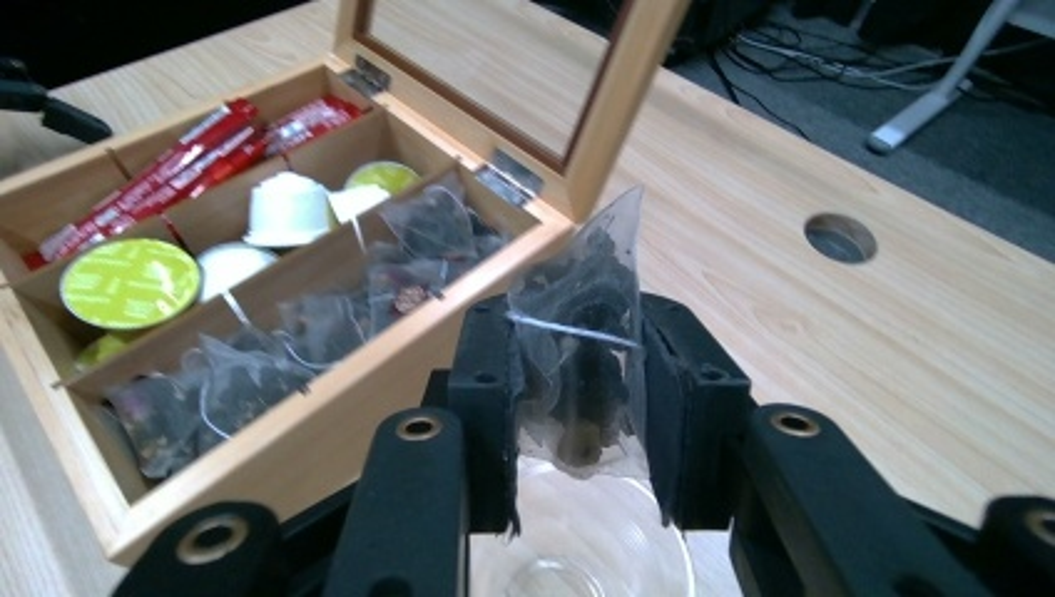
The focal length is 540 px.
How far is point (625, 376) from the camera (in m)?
0.093
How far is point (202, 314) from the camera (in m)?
0.241
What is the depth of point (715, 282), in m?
0.353
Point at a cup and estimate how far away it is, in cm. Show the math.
Pixel: (292, 217)
Edge pixels: (250, 210), (329, 210)
Apparent span = 329 - 250 = 79 px
True span ≈ 4.1 cm
Depth = focal length · true span / apparent span = 540 · 4.1 / 79 = 28.0 cm
